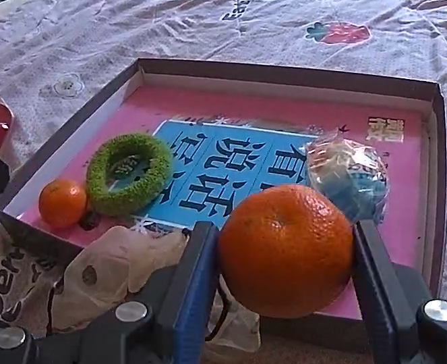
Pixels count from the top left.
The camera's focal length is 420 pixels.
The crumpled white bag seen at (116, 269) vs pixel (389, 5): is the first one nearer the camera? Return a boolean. true
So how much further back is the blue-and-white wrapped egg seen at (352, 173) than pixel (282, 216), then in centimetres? 11.2
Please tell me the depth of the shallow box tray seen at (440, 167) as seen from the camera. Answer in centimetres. 24.6
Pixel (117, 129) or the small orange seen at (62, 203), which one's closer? small orange seen at (62, 203)
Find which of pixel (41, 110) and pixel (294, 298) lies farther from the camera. pixel (41, 110)
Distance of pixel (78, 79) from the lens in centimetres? 43.8
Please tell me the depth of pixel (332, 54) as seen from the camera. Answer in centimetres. 41.9
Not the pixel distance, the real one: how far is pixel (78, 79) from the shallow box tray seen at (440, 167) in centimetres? 37.8
